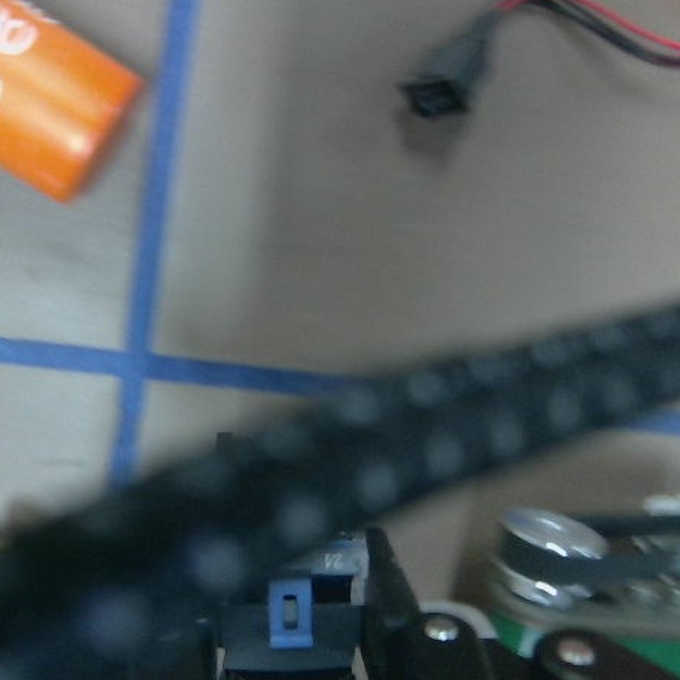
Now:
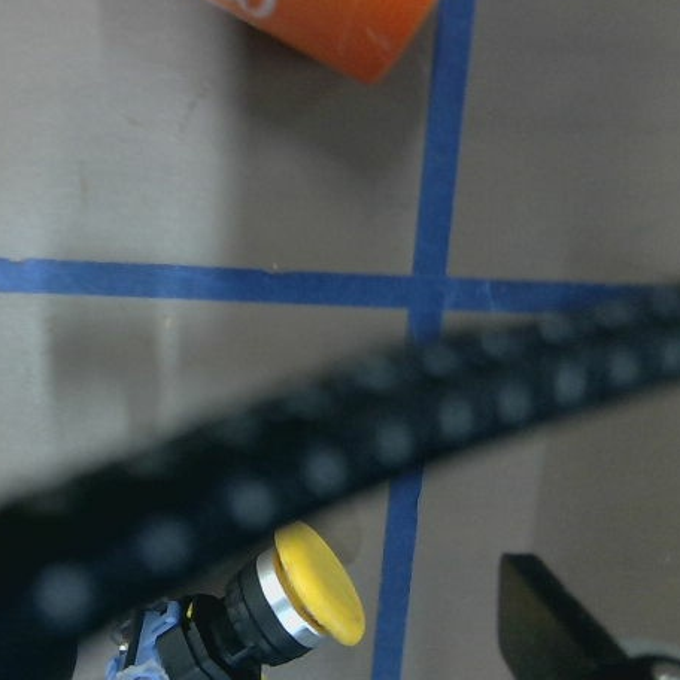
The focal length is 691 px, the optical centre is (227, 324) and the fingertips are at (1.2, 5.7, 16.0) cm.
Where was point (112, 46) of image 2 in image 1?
out of view
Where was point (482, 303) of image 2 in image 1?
[181, 376]
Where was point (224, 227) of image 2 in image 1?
out of view
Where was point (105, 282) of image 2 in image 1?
out of view
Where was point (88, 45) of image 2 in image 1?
out of view
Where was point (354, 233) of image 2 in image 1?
[76, 314]
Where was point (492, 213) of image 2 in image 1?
[189, 307]
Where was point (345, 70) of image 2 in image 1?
[47, 195]
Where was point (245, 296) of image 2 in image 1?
out of view
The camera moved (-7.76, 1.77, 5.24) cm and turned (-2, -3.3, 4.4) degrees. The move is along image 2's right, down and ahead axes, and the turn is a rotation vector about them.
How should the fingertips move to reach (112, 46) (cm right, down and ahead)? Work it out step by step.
Same point in image 1: out of view, so can't triangulate
Estimated depth ≈ 18.8 cm
Right of the camera = (x − centre x) × depth ÷ focal length = (112 − 227) × 18.8 ÷ 691 = -3.1 cm
Down from the camera = (y − centre y) × depth ÷ focal length = (46 − 324) × 18.8 ÷ 691 = -7.6 cm
From the fingertips = (right, down, depth) − fingertips = (-3.1, -7.6, 18.8) − (1.2, 5.7, 16.0) = (-4.3, -13.3, 2.8) cm
Would closing now pinch that exact spot? no
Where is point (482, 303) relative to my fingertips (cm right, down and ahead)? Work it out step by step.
Same point in image 1: (181, 376)
Lens distortion: small
Without the rotation = (181, 376) rotated by (2, 3.3, -4.4) degrees = (224, 354)
Parallax in x = 224 − 482 = -258 px
Pixels from centre = 224 − 227 = -3 px
Depth = (focal length × move right − pixels from centre × move ahead) ÷ parallax = (691 × (-7.76) − (-3) × 5.24) ÷ (-258) = (-5362.16 − (-15.72)) ÷ (-258) = -5346.44 ÷ (-258) = 20.7 cm
Right of the camera = (x − centre x) × depth ÷ focal length = (482 − 227) × 20.7 ÷ 691 = 7.6 cm
Down from the camera = (y − centre y) × depth ÷ focal length = (303 − 324) × 20.7 ÷ 691 = -0.6 cm
From the fingertips = (right, down, depth) − fingertips = (7.6, -0.6, 20.7) − (1.2, 5.7, 16.0) = (6.4, -6.3, 4.7) cm
Would closing now pinch that exact spot? no
